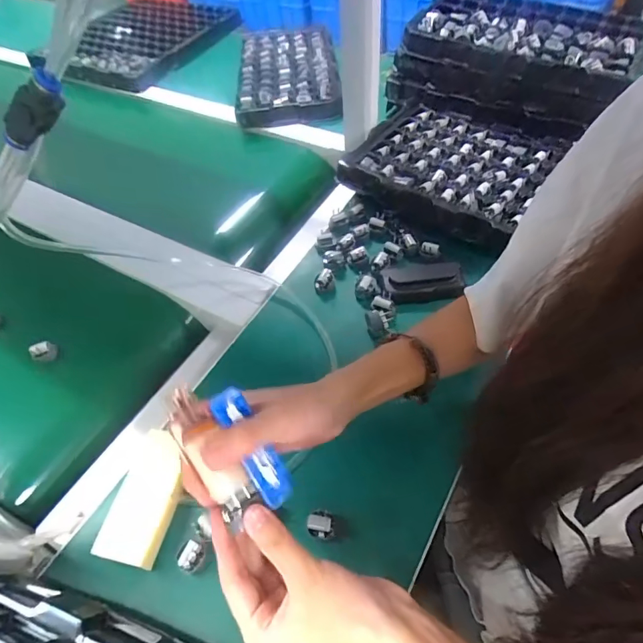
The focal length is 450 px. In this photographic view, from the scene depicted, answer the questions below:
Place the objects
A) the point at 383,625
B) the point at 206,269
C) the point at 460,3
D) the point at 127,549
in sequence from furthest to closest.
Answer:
the point at 460,3, the point at 206,269, the point at 127,549, the point at 383,625

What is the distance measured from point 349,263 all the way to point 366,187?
0.406 feet

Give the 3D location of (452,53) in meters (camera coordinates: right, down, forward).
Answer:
(0.207, -0.423, 0.715)

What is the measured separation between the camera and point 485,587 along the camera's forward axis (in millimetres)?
448

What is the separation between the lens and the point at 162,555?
1.379ft

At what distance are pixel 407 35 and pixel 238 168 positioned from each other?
1.217ft

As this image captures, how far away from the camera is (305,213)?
0.852 metres

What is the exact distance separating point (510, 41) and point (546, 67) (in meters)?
0.081

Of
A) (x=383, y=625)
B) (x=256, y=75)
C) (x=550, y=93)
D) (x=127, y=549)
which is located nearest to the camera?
(x=383, y=625)

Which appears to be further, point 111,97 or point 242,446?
point 111,97

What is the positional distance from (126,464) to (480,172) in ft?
1.941

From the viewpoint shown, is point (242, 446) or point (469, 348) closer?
point (242, 446)

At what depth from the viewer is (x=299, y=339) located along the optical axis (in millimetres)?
565

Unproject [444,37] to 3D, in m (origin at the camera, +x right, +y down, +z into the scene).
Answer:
(0.196, -0.454, 0.724)

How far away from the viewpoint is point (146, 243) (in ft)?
2.164

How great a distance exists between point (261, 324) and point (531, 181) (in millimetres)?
415

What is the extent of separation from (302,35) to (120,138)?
47.3 centimetres

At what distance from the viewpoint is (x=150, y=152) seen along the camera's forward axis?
0.902 metres

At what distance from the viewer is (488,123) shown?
72.1 centimetres

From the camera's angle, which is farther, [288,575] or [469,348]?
[469,348]

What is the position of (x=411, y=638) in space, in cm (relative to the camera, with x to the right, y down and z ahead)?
(4.8, 17.0, 24.2)

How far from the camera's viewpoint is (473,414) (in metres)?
0.446

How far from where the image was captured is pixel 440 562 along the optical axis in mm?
482
